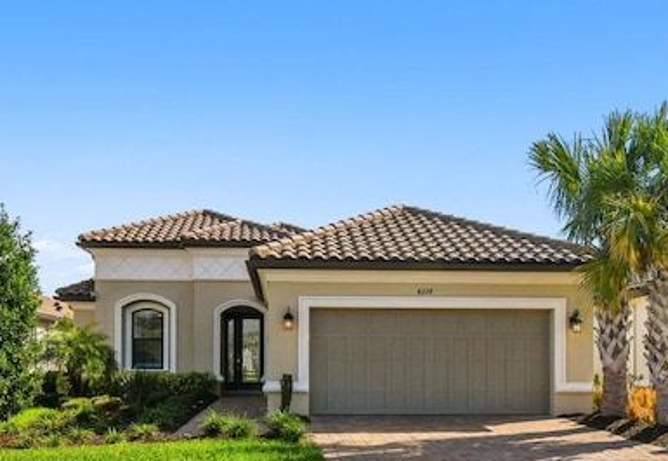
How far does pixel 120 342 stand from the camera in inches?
886

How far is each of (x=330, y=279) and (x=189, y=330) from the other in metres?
8.41

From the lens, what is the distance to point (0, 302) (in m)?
12.4

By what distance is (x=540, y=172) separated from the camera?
1500 centimetres

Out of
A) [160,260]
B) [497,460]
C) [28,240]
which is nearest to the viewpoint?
[497,460]

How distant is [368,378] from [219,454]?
5434 millimetres

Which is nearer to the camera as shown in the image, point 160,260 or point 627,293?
point 627,293

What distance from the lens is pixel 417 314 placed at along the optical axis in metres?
15.6

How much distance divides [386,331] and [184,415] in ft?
14.3

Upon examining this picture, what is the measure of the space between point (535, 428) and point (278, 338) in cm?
500

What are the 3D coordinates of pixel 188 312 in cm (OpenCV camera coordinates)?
(-407, 232, 2264)

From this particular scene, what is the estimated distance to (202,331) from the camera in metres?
22.3

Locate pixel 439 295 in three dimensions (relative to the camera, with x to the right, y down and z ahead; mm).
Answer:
(2057, 1266, 15363)

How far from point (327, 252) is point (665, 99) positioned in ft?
22.0

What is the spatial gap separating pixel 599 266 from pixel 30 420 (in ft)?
36.5

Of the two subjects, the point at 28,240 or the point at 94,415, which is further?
the point at 94,415

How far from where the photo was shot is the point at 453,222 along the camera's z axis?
58.4 ft

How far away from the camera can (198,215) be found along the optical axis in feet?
83.8

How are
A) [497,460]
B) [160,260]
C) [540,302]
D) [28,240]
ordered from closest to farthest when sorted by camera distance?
1. [497,460]
2. [28,240]
3. [540,302]
4. [160,260]

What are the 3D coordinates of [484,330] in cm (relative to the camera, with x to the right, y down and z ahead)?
(299, 198, 1560)

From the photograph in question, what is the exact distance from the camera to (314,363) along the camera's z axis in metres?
15.5

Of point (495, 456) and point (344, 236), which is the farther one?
point (344, 236)

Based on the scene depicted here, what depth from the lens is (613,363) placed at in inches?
570
